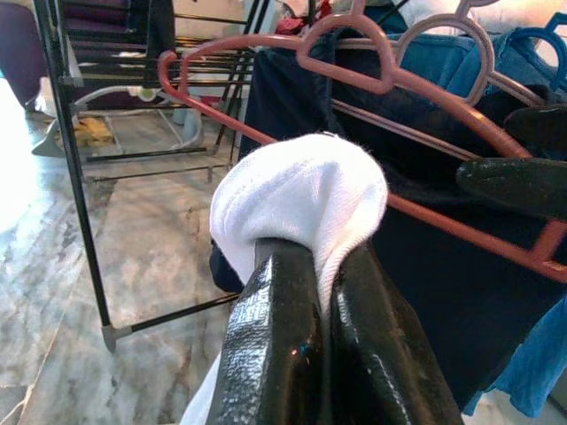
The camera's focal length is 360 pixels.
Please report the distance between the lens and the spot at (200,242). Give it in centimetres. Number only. 110.4
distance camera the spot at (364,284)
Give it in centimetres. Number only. 6.4
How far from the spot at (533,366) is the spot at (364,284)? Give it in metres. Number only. 0.571
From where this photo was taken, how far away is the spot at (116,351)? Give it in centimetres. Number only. 79.7
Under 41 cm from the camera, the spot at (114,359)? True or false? False
